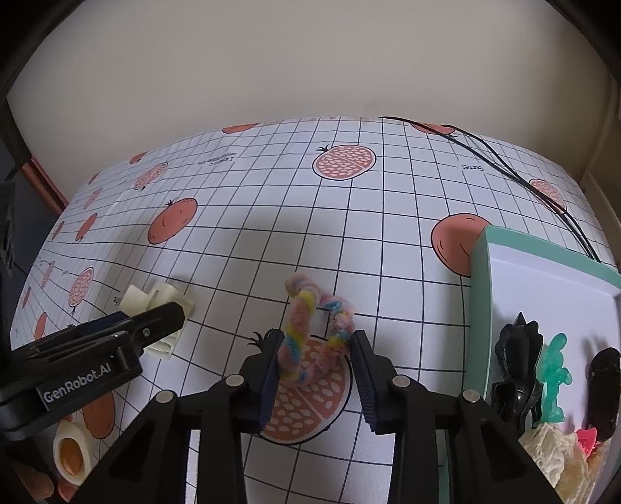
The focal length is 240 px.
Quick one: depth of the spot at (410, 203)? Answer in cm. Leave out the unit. 18.5
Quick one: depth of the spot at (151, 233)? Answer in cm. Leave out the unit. 22.3
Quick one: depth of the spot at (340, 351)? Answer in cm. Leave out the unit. 12.6
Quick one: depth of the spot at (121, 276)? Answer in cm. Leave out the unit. 19.8
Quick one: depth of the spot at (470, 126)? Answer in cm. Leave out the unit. 26.5
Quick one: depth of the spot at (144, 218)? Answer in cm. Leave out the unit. 24.3
